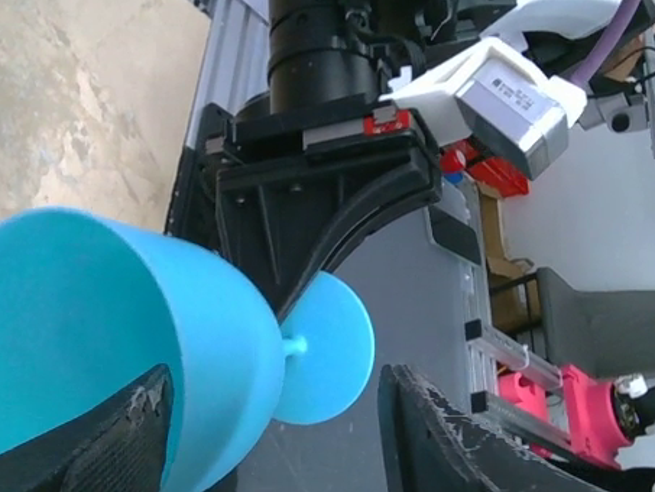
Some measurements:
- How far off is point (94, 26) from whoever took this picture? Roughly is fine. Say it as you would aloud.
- sixty-one centimetres
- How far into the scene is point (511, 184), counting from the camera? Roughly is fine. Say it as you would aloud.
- three hundred ten centimetres
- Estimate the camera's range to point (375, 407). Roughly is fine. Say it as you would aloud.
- seventy centimetres
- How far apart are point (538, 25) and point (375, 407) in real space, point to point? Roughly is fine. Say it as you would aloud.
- forty-four centimetres
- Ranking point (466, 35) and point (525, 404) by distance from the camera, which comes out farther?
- point (525, 404)
